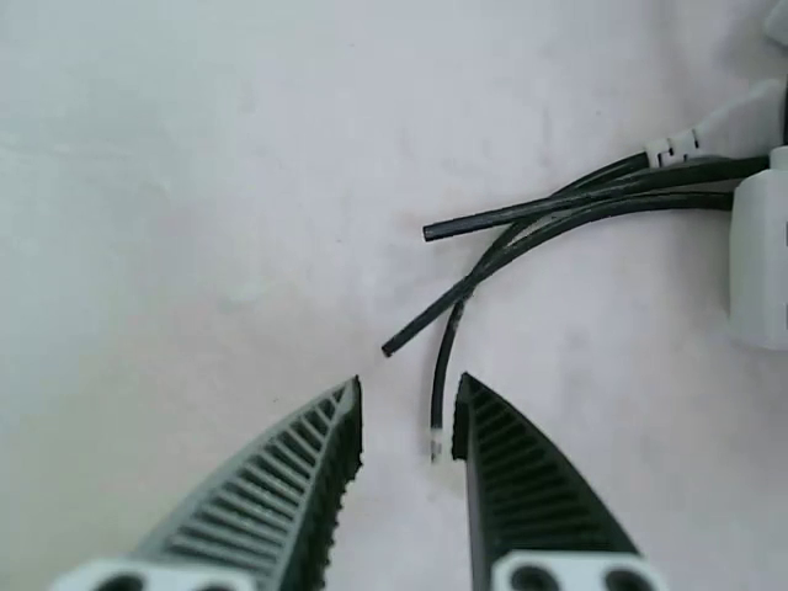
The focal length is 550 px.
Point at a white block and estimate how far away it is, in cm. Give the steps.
Pixel: (759, 259)
Opposite edges: (758, 174), (758, 346)
Span in the image = 346 - 174 = 172 px
True span: about 4.7 cm
Depth = focal length * true span / span in the image = 550 * 4.7 / 172 = 15.0 cm
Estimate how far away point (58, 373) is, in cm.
19.6
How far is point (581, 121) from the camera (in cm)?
17.7
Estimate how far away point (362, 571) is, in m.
0.168
